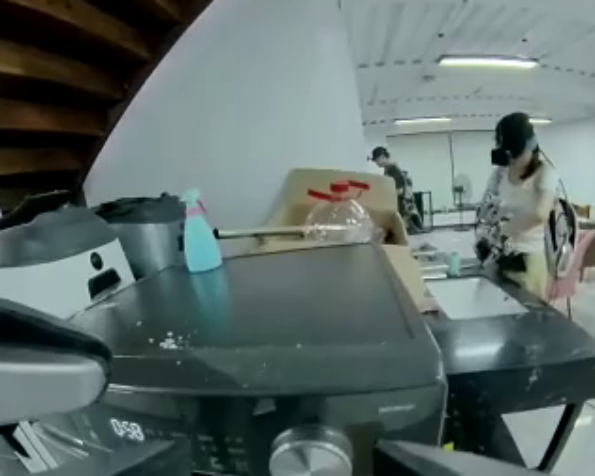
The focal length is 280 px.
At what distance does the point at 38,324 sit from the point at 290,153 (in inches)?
64.08

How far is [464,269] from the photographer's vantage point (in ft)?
4.153

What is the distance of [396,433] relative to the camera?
0.176 m

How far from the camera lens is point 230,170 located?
1.649m

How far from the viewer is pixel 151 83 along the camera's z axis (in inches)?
60.83

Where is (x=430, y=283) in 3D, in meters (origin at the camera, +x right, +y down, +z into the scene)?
(0.596, 0.185, 1.212)

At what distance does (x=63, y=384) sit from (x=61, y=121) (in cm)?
180.8

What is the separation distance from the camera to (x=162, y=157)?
1648 millimetres

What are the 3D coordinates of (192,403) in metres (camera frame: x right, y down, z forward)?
(-0.083, 0.129, 0.190)

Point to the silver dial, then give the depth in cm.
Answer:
[309,463], 16.5 cm

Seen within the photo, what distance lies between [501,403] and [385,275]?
519 mm

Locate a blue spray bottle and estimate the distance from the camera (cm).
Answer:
[202, 234], 63.7 cm

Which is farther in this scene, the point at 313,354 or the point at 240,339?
the point at 240,339

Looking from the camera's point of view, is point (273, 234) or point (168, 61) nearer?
point (273, 234)

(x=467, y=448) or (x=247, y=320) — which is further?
(x=467, y=448)

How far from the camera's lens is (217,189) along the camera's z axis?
1.674 meters

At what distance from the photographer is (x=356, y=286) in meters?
0.380

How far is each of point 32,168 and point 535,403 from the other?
238.8 centimetres

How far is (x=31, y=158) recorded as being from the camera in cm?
127.1
